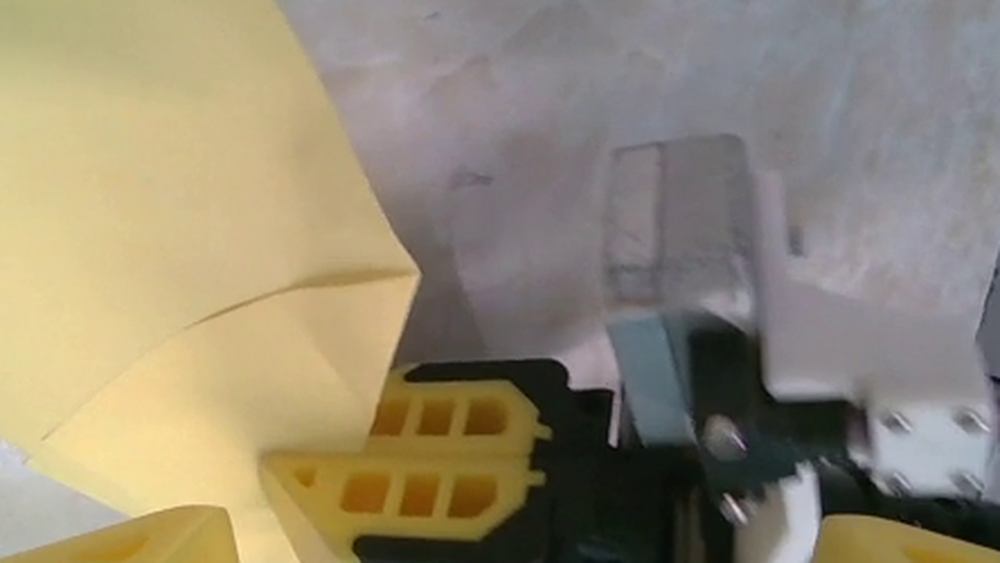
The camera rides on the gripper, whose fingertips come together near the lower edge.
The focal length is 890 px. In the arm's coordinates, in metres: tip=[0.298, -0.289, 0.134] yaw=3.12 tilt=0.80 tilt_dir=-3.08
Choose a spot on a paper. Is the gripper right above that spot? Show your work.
Paper: pixel (100, 224)
Going straight down, the gripper lands at: (96, 242)
Error right in the picture ≈ 0.001 m
Error up in the picture ≈ 0.004 m
Picture right, in the arm's axes = (cos(yaw), sin(yaw)) = (cos(3.12), sin(3.12)) = (-1.000, 0.022)
Picture up, in the arm's axes = (-sin(yaw), cos(yaw)) = (-0.022, -1.000)
Move = error right · picture right + error up · picture up = 0.001 · (-1.000, 0.022) + 0.004 · (-0.022, -1.000) = (-0.001, -0.004) m
Goal = tip + move = (0.298, -0.289) + (-0.001, -0.004) = (0.297, -0.293) m
Distance to move = √((-0.001)² + (-0.004)²) = 0.004 m
Lined up (within 0.02 m)? 0.004 < 0.02, so yes
